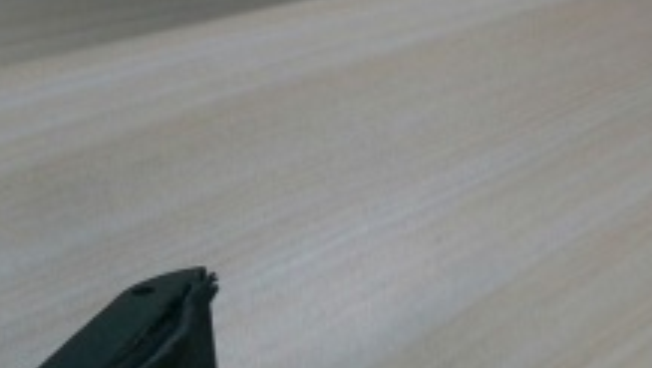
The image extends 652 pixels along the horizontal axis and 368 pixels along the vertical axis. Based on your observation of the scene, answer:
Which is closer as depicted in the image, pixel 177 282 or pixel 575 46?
pixel 177 282

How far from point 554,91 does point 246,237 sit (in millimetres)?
122

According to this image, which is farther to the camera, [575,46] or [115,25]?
[575,46]

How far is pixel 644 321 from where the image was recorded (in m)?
0.169

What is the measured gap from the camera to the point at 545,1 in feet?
0.810

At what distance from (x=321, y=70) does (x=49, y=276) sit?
0.094 m

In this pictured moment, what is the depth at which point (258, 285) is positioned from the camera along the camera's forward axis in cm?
15.1

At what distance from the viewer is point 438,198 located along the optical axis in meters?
0.178

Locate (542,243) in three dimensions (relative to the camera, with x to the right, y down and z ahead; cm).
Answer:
(6.1, 1.7, 17.7)

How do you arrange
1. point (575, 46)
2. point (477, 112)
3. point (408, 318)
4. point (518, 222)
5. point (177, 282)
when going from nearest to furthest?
point (177, 282)
point (408, 318)
point (518, 222)
point (477, 112)
point (575, 46)

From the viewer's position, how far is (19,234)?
0.481 ft

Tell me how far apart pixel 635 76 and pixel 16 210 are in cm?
20.6

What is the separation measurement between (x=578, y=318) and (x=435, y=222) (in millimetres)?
47

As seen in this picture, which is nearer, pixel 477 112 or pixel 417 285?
pixel 417 285

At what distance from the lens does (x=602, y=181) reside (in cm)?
19.8

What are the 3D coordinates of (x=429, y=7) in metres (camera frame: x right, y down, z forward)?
(0.036, -0.060, 0.226)

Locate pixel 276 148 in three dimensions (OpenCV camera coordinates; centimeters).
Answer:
(-1.2, -0.9, 17.6)

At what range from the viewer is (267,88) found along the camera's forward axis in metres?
0.187

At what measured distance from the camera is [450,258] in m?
0.167

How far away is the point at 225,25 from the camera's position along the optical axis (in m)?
0.198

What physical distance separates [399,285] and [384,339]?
0.61 inches

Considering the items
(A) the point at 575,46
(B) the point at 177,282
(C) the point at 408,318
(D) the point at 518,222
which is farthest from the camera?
(A) the point at 575,46

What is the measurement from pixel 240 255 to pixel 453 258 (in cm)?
5.5
